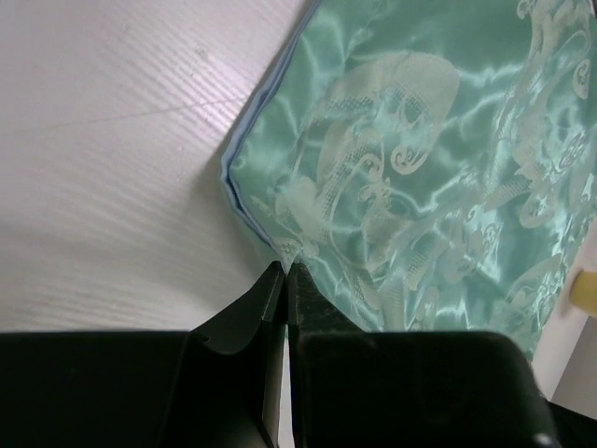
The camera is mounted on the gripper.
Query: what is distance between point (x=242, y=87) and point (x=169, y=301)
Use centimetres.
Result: 10.7 cm.
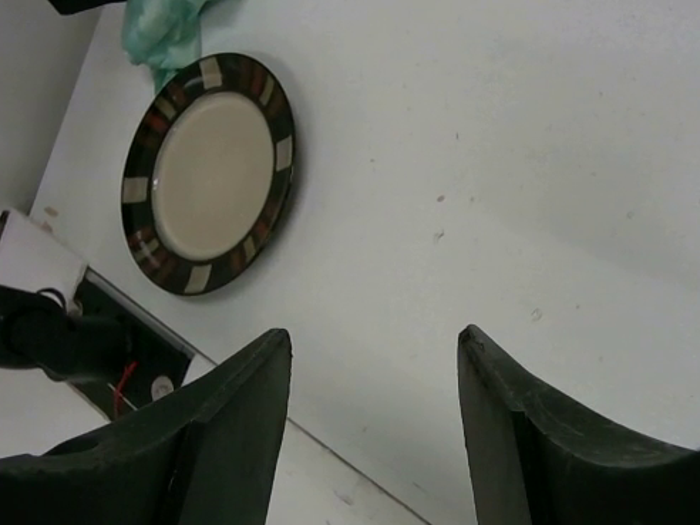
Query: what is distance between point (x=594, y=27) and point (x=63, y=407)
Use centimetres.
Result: 62.5 cm.
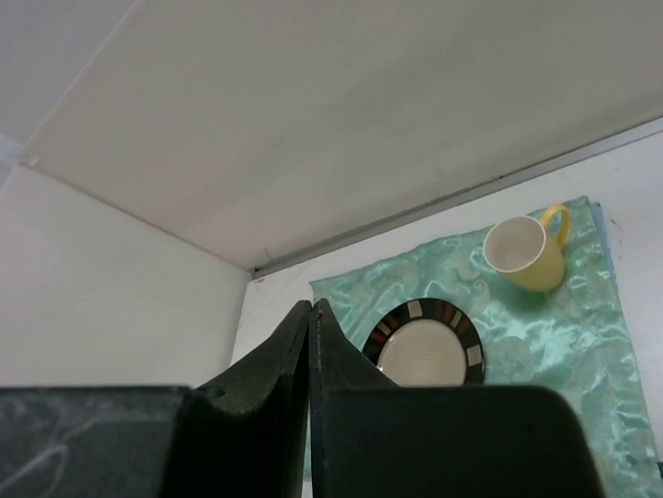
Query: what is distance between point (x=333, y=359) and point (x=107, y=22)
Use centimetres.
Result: 68.8 cm.
